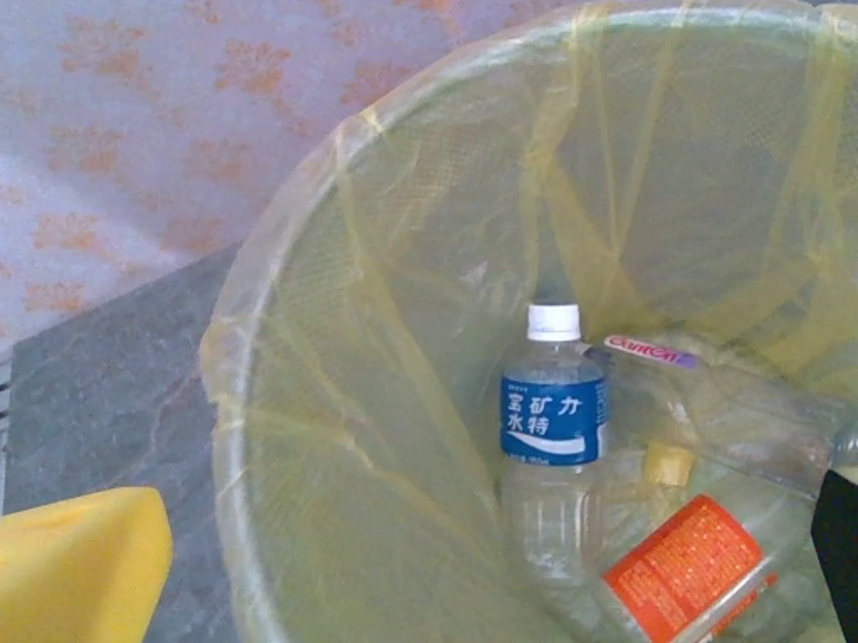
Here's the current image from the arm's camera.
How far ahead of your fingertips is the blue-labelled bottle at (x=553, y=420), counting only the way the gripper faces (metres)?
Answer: 0.222 m.
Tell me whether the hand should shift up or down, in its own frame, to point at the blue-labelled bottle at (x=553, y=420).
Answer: Down.
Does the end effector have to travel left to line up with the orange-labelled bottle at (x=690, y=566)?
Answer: No.
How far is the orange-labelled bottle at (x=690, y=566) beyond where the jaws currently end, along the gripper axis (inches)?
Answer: 6.8 in.
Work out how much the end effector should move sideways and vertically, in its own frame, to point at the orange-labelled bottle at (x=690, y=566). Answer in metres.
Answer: Right 0.107 m, down 0.225 m.
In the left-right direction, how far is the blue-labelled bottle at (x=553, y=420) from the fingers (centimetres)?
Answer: Right 3.6 cm.
